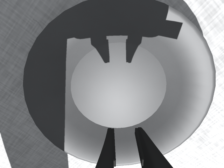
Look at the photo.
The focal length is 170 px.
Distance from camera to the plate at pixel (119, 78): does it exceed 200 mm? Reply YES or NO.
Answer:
NO
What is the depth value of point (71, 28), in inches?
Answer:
Approximately 5.0 in
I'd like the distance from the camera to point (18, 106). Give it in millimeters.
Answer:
Approximately 174 mm
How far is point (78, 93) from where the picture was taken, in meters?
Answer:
Approximately 0.164 m
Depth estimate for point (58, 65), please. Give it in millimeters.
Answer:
Approximately 145 mm
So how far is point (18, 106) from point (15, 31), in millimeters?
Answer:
Approximately 74 mm
